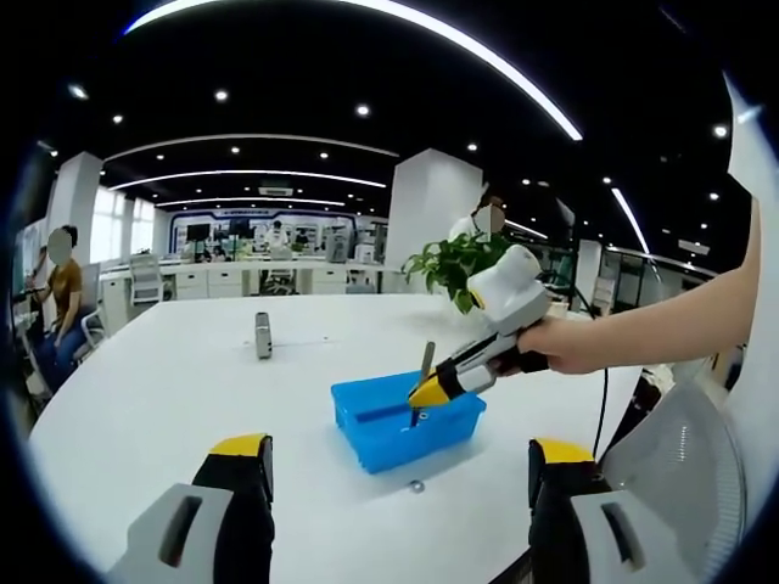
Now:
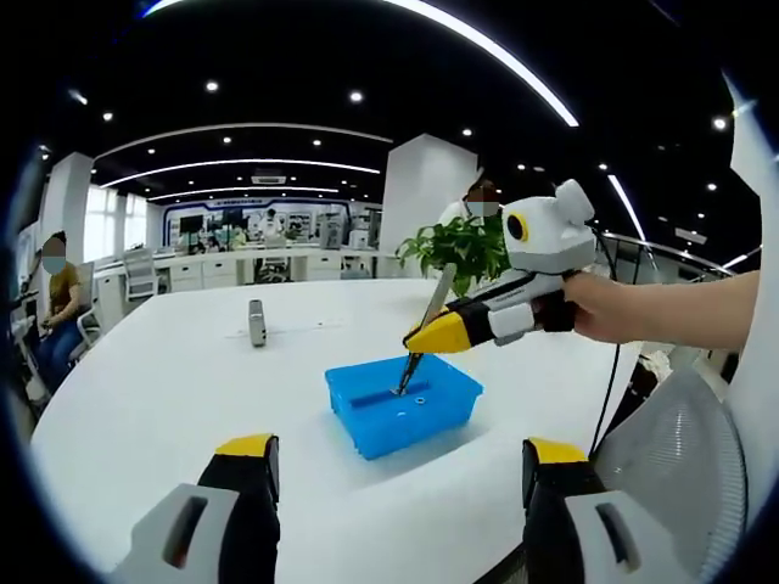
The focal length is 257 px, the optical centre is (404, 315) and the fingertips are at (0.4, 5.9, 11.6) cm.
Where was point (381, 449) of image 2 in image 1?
[385, 463]
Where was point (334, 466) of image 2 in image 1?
[338, 478]
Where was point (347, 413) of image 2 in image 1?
[352, 427]
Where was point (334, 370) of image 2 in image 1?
[339, 385]
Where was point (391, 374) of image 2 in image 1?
[396, 389]
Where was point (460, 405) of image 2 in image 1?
[463, 422]
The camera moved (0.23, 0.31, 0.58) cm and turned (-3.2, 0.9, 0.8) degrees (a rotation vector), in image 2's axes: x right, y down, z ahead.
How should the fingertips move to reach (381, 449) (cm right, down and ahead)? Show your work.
Same point in image 1: (385, 463)
Lens distortion: too large to triangulate
Depth by eye ≈ 23.6 cm
Right of the camera ≈ -2.3 cm
Down from the camera ≈ 13.7 cm
From the fingertips = (right, down, depth) − fingertips = (-2.3, 13.7, 23.6) − (0.4, 5.9, 11.6) = (-2.7, 7.8, 12.0) cm
Between the fingers? no
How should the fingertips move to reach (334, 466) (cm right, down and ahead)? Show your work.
Same point in image 1: (338, 478)
Lens distortion: too large to triangulate
Depth by eye ≈ 22.1 cm
Right of the camera ≈ -7.1 cm
Down from the camera ≈ 15.3 cm
From the fingertips = (right, down, depth) − fingertips = (-7.1, 15.3, 22.1) − (0.4, 5.9, 11.6) = (-7.5, 9.4, 10.5) cm
Between the fingers? no
